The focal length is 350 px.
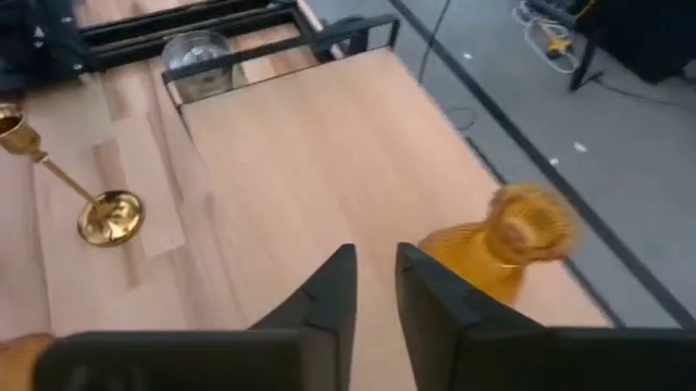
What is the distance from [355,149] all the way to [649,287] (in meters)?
1.531

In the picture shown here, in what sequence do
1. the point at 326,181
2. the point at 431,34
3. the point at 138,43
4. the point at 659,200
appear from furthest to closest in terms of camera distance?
the point at 431,34
the point at 659,200
the point at 138,43
the point at 326,181

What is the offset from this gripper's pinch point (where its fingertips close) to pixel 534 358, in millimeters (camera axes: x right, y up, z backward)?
(11, 0, 69)

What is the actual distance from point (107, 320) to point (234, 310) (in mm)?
121

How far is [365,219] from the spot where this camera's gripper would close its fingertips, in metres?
0.139

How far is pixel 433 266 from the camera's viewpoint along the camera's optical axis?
3.43 inches

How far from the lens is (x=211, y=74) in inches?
15.27

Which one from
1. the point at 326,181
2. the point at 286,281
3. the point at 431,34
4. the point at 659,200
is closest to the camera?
the point at 286,281

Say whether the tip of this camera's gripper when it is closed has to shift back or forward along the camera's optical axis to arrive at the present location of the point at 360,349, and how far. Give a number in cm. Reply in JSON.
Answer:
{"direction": "forward", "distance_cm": 9.8}

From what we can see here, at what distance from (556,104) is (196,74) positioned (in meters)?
1.871

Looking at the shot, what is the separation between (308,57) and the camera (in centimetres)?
53.6

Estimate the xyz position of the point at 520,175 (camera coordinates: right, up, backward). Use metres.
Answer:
(0.743, 0.096, -1.490)

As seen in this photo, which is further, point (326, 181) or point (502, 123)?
point (502, 123)

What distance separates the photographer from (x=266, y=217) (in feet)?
0.800

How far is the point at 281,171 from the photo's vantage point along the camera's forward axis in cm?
26.3

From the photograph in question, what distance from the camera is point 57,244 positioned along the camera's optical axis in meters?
0.371

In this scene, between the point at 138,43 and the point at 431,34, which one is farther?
the point at 431,34

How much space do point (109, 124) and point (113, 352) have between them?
0.516 m

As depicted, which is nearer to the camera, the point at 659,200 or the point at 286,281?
the point at 286,281

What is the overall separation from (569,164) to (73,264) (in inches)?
68.15

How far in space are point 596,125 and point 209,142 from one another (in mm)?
1917

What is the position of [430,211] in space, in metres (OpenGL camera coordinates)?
(0.061, -0.010, -0.255)

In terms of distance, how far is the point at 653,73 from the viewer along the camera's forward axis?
5.894 ft

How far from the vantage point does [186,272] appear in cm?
36.6

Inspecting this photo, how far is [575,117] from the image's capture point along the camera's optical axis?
5.477 feet

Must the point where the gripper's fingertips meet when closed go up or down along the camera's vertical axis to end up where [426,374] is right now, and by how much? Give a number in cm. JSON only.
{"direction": "down", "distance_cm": 2.0}

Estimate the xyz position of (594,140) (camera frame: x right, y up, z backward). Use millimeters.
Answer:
(1145, 264, -1606)
